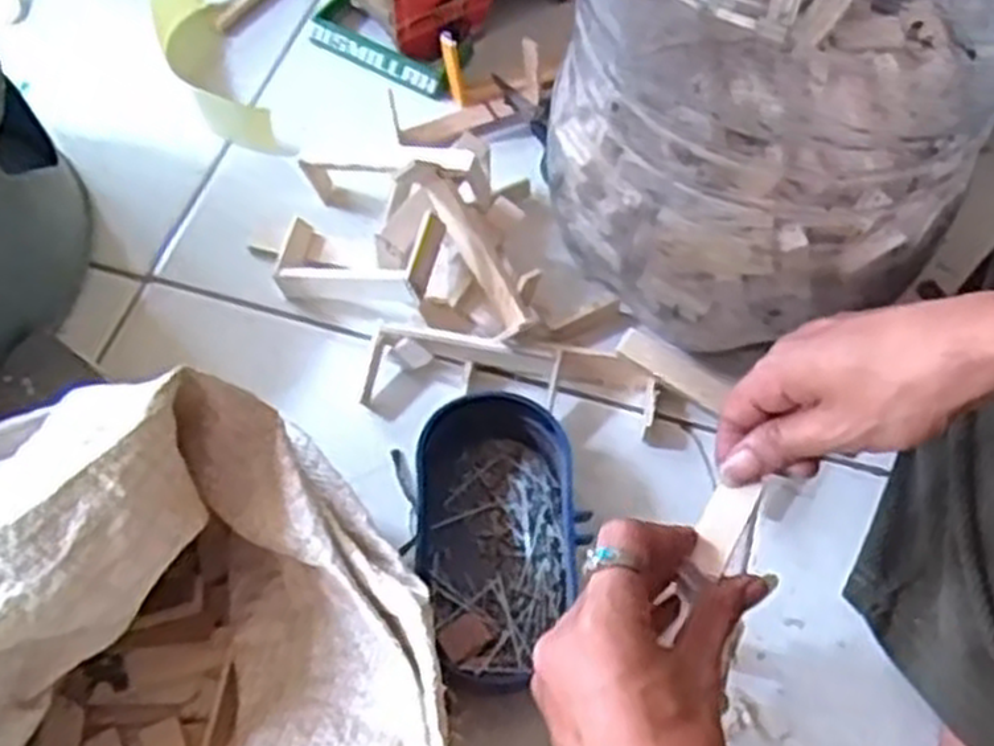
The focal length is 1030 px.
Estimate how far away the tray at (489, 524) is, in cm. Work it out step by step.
Endpoints: (499, 392), (499, 691)
Real size: about 16.1 cm
Apparent size = 691 - 392 = 299 px
Distance from the camera = focal length * real size / apparent size = 1030 * 16.1 / 299 = 55.5 cm
